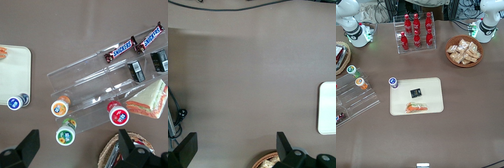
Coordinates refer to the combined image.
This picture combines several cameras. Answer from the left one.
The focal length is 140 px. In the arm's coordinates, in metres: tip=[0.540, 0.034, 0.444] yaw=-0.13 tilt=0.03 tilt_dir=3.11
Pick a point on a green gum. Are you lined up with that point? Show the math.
Green gum: at (65, 134)
Going straight down, the gripper lands at: (89, 82)
Error right in the picture: about -0.068 m
Error up in the picture: about -0.125 m
Picture right, in the arm's axes = (cos(yaw), sin(yaw)) = (cos(-0.13), sin(-0.13)) = (0.992, -0.130)
Picture up, in the arm's axes = (-sin(yaw), cos(yaw)) = (0.130, 0.992)
Move = error right * picture right + error up * picture up = -0.068 * (0.992, -0.130) + (-0.125) * (0.130, 0.992) = (-0.084, -0.115) m
Target = tip + move = (0.540, 0.034) + (-0.084, -0.115) = (0.456, -0.081) m
Length of the move = sqrt((-0.084)^2 + (-0.115)^2) = 0.142 m
Lined up (within 0.02 m)? 0.142 >= 0.02, so no
